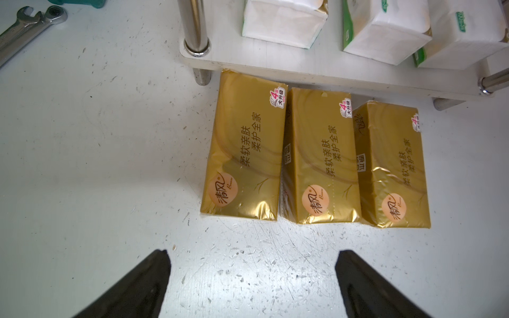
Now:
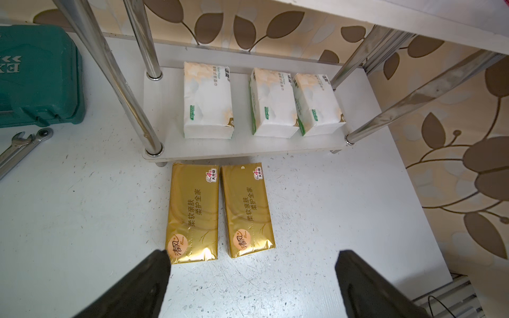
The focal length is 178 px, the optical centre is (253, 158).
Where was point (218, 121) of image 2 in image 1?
[305, 0]
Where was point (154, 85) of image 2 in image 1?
out of view
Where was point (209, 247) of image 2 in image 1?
[268, 201]
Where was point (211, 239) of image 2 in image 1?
[272, 190]
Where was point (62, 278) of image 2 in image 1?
[73, 202]
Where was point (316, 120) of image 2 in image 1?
[463, 31]
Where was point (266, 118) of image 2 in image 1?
[383, 9]
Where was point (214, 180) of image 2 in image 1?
[281, 105]
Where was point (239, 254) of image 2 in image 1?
[310, 221]
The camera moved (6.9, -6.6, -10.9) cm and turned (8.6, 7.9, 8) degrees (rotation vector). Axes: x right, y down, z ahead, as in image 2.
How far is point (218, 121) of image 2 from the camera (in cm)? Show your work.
Match in image 1: (305, 0)
Lens distortion: small, but non-square pixels can throw off triangulation
Depth by eye ≈ 31.5 cm
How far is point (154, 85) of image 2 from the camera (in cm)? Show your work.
Match in image 1: out of view, so can't triangulate
Depth by eye ≈ 36.4 cm
